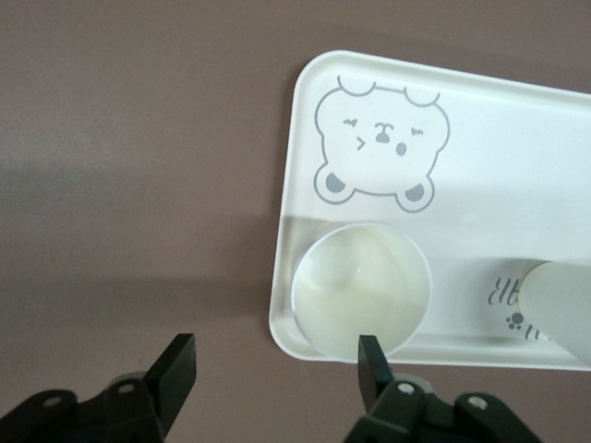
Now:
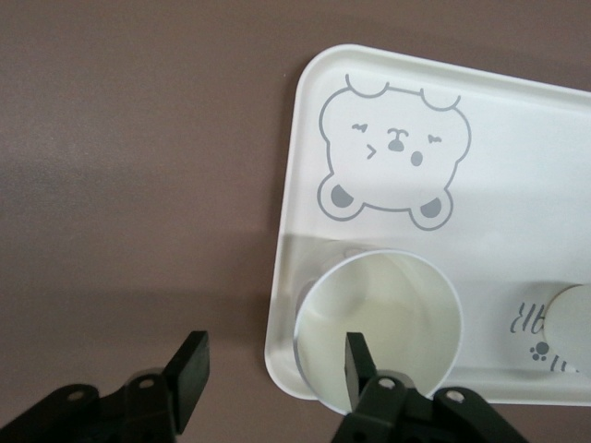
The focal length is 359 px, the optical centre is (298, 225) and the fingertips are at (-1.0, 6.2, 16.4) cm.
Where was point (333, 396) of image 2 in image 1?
[330, 350]
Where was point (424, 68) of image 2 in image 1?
[407, 70]
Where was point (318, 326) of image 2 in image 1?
[315, 296]
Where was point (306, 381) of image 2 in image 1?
[307, 342]
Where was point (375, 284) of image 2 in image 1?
[364, 260]
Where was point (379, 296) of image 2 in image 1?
[369, 271]
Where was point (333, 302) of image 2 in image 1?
[328, 275]
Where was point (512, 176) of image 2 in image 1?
[487, 164]
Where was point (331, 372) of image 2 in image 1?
[327, 333]
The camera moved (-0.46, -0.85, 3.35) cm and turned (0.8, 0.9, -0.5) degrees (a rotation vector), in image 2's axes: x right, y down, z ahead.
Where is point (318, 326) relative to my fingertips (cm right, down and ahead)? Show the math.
Same point in image 1: (315, 296)
Lens distortion: small
With the camera's turn undone = (315, 296) rotated by (-0.8, -0.9, 0.5) degrees = (309, 301)
Disparity in y = 301 - 326 = -25 px
Pixels from centre = 301 - 225 = 76 px
Depth = (focal length × move down - pixels from centre × move ahead) / disparity = (359 × (-0.85) - 76 × 3.35) / (-25) = (-305.15 - 254.6) / (-25) = -559.75 / (-25) = 22.4 cm
Right of the camera = (x - centre x) × depth / focal length = (318 - 298) × 22.4 / 359 = 1.2 cm
Down from the camera = (y - centre y) × depth / focal length = (326 - 225) × 22.4 / 359 = 6.3 cm
From the fingertips = (right, down, depth) - fingertips = (1.2, 6.3, 22.4) - (-1.0, 6.2, 16.4) = (2.2, 0.1, 6.0) cm
Would closing now pinch that exact spot? no
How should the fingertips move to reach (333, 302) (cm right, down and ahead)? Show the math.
Same point in image 1: (328, 275)
Lens distortion: small
With the camera's turn undone = (328, 275) rotated by (-0.8, -0.9, 0.5) degrees = (322, 280)
Disparity in y = 280 - 302 = -22 px
Pixels from centre = 280 - 225 = 55 px
Depth = (focal length × move down - pixels from centre × move ahead) / disparity = (359 × (-0.85) - 55 × 3.35) / (-22) = (-305.15 - 184.25) / (-22) = -489.4 / (-22) = 22.2 cm
Right of the camera = (x - centre x) × depth / focal length = (333 - 298) × 22.2 / 359 = 2.2 cm
Down from the camera = (y - centre y) × depth / focal length = (302 - 225) × 22.2 / 359 = 4.8 cm
From the fingertips = (right, down, depth) - fingertips = (2.2, 4.8, 22.2) - (-1.0, 6.2, 16.4) = (3.2, -1.4, 5.8) cm
Would closing now pinch that exact spot? no
